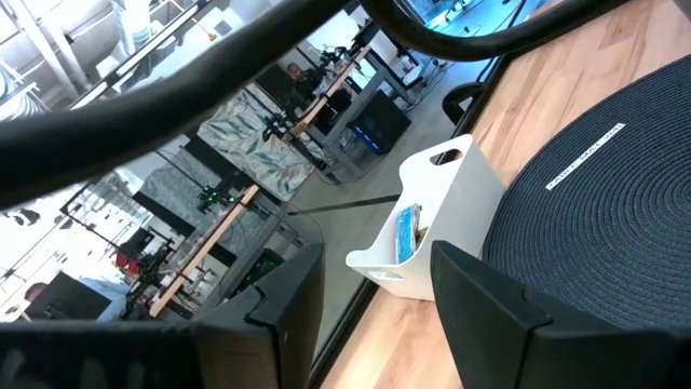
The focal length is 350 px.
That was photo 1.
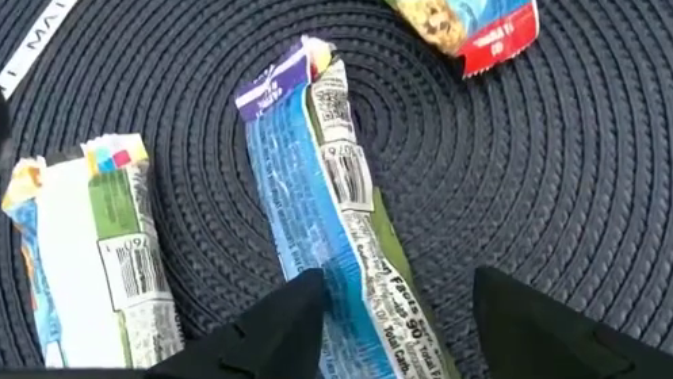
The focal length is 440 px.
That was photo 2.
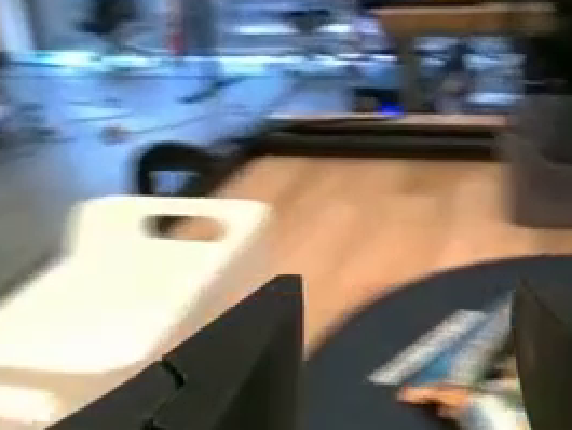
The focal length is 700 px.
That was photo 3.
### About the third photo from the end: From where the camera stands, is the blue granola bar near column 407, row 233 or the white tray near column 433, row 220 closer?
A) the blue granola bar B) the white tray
B) the white tray

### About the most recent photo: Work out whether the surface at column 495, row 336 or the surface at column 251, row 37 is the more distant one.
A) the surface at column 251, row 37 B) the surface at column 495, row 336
A) the surface at column 251, row 37

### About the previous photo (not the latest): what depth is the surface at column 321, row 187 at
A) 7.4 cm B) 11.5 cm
B) 11.5 cm

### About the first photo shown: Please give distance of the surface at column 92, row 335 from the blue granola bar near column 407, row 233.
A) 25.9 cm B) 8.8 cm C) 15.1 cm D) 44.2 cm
D) 44.2 cm

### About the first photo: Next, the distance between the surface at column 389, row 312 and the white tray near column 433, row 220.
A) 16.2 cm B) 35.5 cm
A) 16.2 cm

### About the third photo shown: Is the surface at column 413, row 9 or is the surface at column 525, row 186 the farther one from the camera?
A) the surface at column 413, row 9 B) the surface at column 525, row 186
A) the surface at column 413, row 9

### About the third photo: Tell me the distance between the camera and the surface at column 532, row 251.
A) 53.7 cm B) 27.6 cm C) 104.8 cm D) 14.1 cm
A) 53.7 cm

